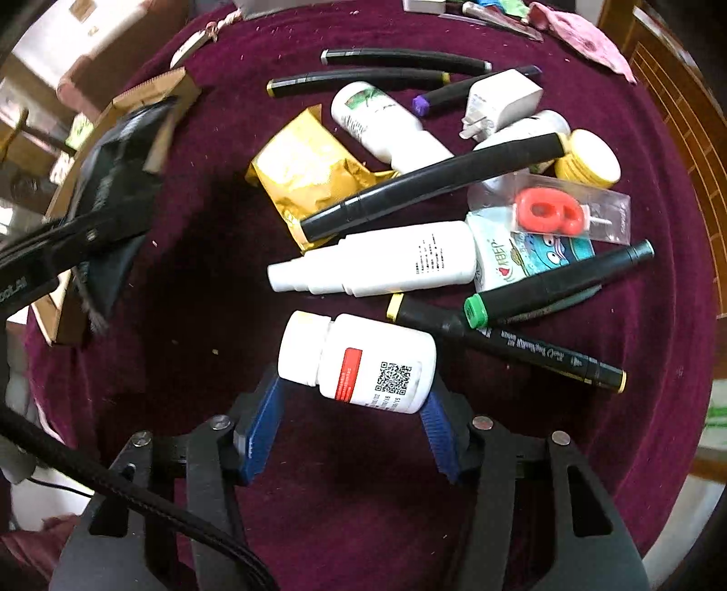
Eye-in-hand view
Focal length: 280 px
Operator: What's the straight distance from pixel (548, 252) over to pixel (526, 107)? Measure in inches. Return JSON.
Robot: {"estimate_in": 4.0}
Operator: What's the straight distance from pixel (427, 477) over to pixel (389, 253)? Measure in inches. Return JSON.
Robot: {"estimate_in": 4.7}
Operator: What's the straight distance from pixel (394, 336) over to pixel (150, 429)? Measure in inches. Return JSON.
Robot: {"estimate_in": 8.1}
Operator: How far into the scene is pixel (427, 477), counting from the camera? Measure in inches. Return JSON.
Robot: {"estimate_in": 4.9}
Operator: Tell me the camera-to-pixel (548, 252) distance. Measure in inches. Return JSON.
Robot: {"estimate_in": 4.7}
